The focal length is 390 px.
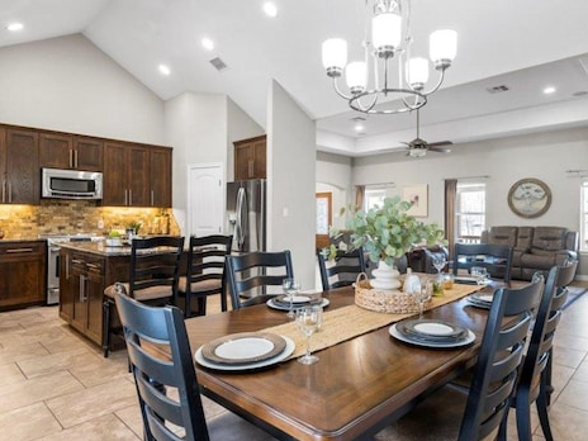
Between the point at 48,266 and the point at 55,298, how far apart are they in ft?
1.39

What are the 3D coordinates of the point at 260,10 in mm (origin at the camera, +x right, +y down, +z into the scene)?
(-362, -2363, 4387)

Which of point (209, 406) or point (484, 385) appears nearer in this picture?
point (484, 385)

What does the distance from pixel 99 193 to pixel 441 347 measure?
6.02 meters

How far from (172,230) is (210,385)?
20.1 feet

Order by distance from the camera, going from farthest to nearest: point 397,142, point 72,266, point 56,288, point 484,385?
point 397,142, point 56,288, point 72,266, point 484,385

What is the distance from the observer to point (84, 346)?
3.74 metres

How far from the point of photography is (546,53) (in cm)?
342

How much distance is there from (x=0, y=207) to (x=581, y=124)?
9.28m

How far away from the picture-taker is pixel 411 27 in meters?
3.77

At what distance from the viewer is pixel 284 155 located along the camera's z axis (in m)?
5.36

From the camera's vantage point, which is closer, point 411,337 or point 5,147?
point 411,337

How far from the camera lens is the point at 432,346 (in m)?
1.35

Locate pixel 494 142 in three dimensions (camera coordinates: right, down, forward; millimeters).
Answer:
(4335, -1677, 7953)

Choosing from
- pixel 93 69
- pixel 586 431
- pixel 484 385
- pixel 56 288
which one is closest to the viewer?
pixel 484 385

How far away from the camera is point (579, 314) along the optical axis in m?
4.53

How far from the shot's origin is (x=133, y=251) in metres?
3.07

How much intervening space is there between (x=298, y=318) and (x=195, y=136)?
5879 mm

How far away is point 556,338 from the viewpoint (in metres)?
3.65

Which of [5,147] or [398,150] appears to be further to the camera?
[398,150]

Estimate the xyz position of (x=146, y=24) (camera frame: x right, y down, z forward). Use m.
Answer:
(-2.04, -2.73, 5.57)

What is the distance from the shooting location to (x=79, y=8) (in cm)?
534

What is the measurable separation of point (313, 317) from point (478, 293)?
4.36 feet
